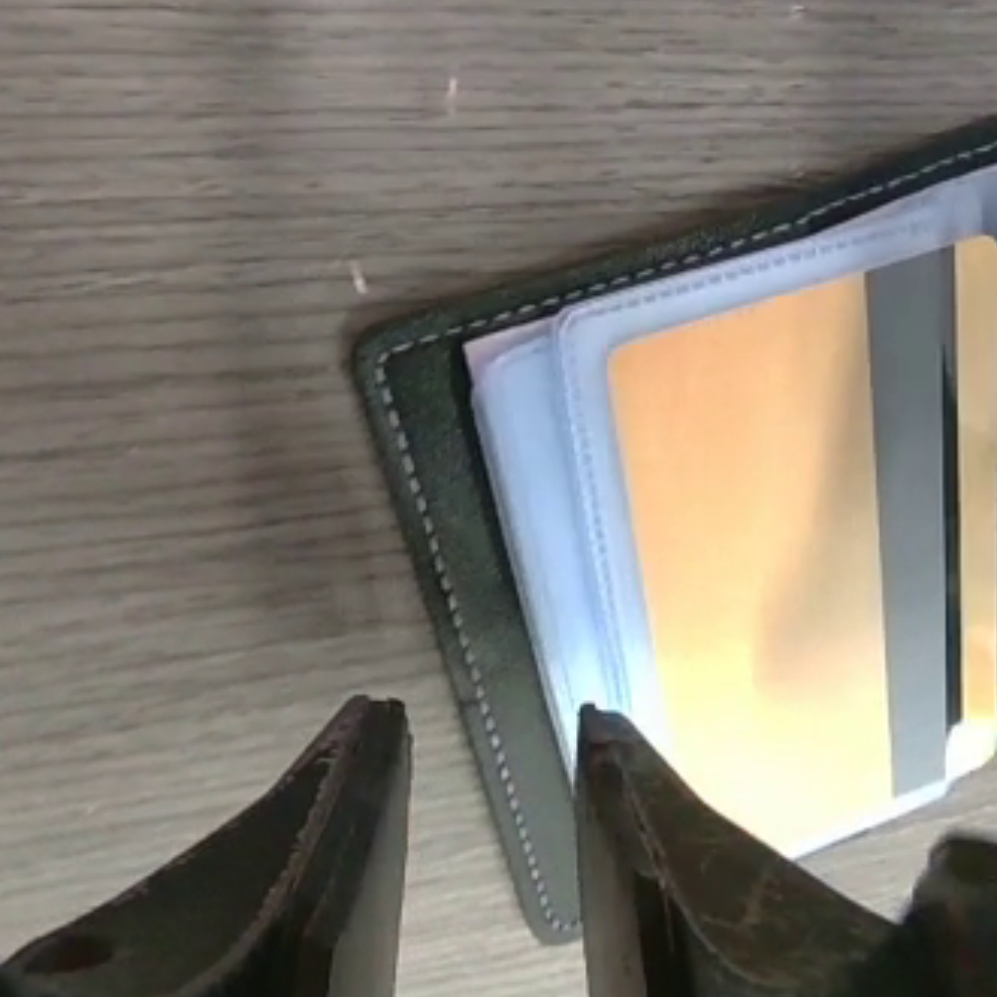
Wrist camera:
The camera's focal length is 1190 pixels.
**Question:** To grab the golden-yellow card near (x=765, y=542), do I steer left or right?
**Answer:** right

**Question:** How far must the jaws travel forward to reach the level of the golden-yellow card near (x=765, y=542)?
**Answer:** approximately 2.5 centimeters

